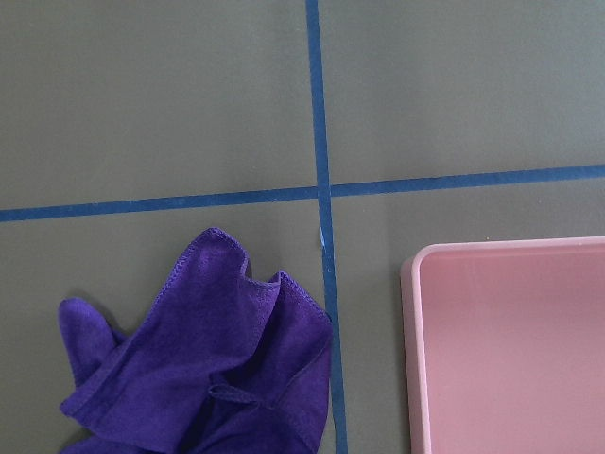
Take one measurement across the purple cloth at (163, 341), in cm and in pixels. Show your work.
True span ≈ 21.8 cm
Edges: (65, 342), (330, 340)
Span in the image = sqrt((330 - 65)^2 + (342 - 340)^2) = 265 px
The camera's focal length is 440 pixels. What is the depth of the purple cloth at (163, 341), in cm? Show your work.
Depth = focal length * true span / span in the image = 440 * 21.8 / 265 = 36.2 cm
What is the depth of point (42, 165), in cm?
37.3
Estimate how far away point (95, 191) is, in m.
0.370
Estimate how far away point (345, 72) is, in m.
0.361
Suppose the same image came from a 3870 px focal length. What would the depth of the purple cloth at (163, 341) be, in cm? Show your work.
Depth = focal length * true span / span in the image = 3870 * 21.8 / 265 = 318.4 cm
